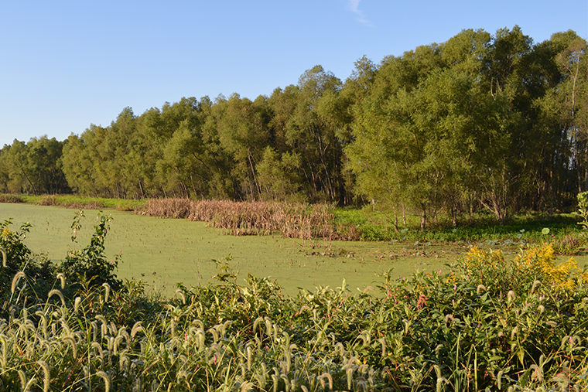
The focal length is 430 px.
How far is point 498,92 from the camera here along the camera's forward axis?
18203 millimetres

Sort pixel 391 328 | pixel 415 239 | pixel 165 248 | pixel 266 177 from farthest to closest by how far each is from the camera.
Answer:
pixel 266 177 → pixel 415 239 → pixel 165 248 → pixel 391 328

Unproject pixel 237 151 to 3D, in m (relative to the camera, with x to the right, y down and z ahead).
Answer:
(-4.05, -3.18, 31.31)

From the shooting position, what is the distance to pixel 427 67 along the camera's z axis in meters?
21.8

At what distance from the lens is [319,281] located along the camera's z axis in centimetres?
705

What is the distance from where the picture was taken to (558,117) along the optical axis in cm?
1947

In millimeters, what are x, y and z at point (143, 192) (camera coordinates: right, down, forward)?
(-15740, -405, 45375)

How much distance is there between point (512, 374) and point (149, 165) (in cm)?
3910

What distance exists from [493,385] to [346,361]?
50.1 inches

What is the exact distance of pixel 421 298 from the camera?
3.16m

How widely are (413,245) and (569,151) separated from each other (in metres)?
15.8

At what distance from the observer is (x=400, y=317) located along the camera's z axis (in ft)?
9.75

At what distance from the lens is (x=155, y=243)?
11844mm

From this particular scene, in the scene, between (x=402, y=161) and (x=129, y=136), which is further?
(x=129, y=136)

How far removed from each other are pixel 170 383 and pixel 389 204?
1371 cm

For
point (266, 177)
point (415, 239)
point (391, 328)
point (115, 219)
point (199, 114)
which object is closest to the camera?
point (391, 328)

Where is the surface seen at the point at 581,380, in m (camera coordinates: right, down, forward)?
(1.44, 0.92, 2.17)

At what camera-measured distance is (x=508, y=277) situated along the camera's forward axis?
371cm

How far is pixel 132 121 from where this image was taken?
46.2 metres

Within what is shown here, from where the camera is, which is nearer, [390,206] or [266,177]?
[390,206]

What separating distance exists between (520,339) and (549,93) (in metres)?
20.7

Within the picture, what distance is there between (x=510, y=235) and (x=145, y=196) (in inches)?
1606
